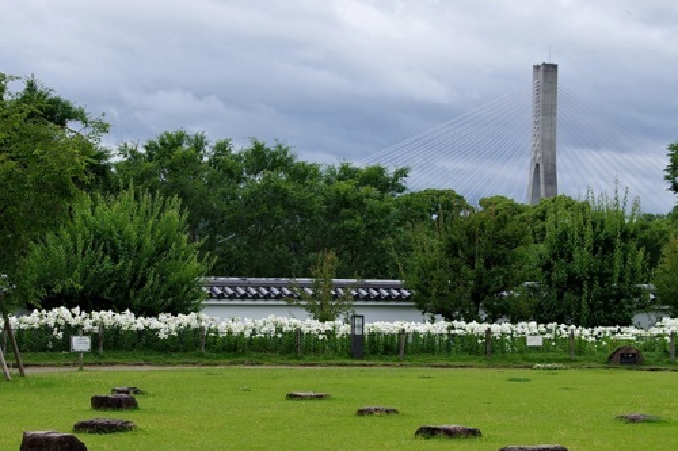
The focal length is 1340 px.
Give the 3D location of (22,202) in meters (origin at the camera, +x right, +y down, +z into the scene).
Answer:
(-5.43, -0.39, 22.98)

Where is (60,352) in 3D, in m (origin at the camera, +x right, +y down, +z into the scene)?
(-6.43, 2.94, 30.80)

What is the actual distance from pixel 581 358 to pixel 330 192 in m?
20.3

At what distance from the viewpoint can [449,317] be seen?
119 feet

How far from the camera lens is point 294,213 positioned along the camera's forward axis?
51.0 metres

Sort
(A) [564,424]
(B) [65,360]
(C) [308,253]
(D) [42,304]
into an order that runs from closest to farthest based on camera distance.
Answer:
(A) [564,424]
(B) [65,360]
(D) [42,304]
(C) [308,253]

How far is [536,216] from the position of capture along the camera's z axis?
4410 centimetres

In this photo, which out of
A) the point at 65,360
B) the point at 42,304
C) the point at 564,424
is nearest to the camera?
the point at 564,424

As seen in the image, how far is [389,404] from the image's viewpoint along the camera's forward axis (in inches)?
766

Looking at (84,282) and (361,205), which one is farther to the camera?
(361,205)

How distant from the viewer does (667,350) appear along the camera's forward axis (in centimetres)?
3260

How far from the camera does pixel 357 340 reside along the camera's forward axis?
3186 centimetres

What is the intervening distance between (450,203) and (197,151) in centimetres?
1983

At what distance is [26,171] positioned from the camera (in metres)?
22.8

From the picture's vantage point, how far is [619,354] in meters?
31.1

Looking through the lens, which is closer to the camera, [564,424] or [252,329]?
[564,424]

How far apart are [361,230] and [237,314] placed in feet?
38.1

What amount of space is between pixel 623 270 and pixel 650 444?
882 inches

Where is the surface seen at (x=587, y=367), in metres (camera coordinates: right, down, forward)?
(5.58, 3.19, 30.12)

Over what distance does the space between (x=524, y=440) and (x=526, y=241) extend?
22.5 meters

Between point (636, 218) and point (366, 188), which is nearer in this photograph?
point (636, 218)

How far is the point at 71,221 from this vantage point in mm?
25103

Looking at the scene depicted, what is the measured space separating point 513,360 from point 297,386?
33.0ft
